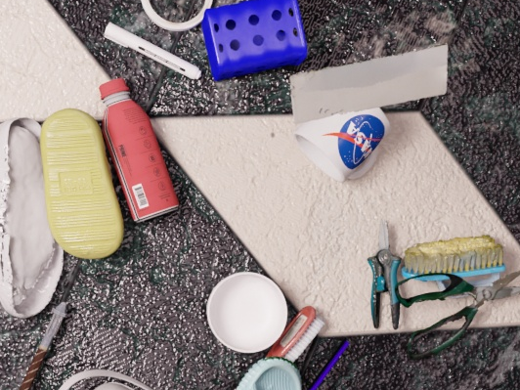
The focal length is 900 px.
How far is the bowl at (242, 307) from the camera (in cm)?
117.6
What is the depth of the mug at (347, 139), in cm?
116.4
